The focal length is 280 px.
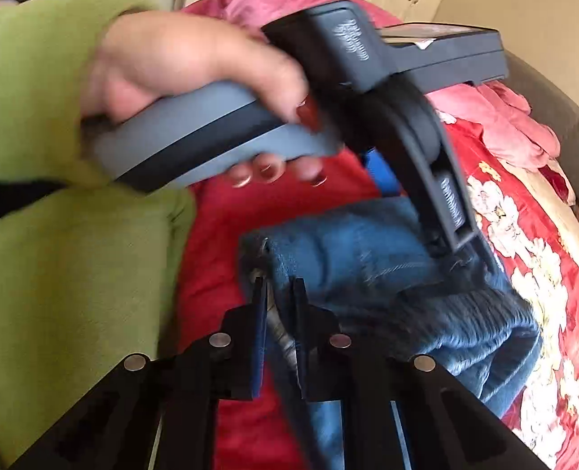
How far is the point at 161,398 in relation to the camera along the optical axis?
0.212ft

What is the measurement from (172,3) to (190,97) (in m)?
2.77

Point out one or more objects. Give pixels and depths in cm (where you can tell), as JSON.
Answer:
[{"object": "pants", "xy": [371, 255], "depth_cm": 14.4}, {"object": "green sleeve", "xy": [12, 102]}]

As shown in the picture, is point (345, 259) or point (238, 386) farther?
point (345, 259)

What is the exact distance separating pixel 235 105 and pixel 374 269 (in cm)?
10.4

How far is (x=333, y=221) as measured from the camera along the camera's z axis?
15.2 cm

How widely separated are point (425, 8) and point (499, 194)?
2.84 meters

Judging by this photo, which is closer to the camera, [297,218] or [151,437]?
[151,437]

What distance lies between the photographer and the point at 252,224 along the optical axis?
188 millimetres

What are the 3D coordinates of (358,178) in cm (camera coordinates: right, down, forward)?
(6.5, -5.2, 24.8)

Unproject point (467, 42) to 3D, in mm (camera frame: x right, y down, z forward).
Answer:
(81, -84, 81)

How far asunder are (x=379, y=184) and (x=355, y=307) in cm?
13.2

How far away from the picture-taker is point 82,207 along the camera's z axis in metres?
0.13

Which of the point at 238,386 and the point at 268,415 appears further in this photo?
the point at 268,415

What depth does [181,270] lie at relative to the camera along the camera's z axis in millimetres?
189

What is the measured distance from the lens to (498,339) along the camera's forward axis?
0.11 m

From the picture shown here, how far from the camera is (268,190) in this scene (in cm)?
20.8

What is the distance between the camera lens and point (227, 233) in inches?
7.28
